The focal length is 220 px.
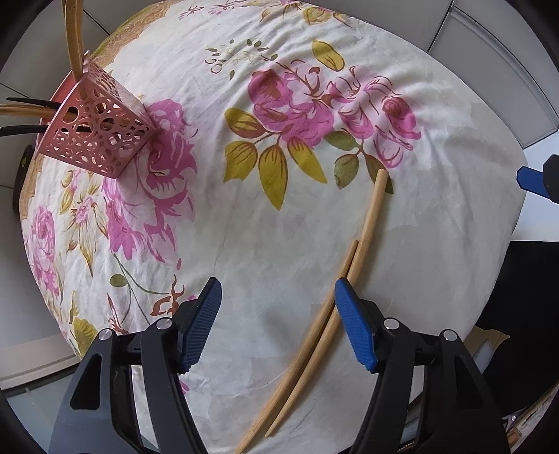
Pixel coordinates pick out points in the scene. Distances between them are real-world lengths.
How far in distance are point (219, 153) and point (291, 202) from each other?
0.067 metres

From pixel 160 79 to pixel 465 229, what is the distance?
331 mm

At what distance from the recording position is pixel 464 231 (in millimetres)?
120

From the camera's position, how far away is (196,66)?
166 millimetres

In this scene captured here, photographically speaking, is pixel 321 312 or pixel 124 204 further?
pixel 124 204

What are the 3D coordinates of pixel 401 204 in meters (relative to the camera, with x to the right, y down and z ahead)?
(0.084, -0.017, 0.131)

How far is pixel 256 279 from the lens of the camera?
142mm

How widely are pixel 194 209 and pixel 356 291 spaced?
129 mm

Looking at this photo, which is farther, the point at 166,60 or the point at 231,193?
the point at 166,60

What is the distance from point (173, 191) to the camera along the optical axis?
6.17 inches

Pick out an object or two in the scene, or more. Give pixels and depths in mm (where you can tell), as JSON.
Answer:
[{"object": "flowered cloth", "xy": [297, 244], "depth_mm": 140}, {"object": "pink perforated holder", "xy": [96, 129]}]

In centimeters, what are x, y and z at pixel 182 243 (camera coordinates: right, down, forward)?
(-7.4, 1.1, 15.2)

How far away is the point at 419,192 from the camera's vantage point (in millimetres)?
129

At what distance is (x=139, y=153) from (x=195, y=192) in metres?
0.086

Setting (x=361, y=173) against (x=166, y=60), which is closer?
(x=361, y=173)

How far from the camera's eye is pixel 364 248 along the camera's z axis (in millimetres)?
131

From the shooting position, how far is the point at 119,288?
159mm

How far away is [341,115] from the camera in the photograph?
0.140m
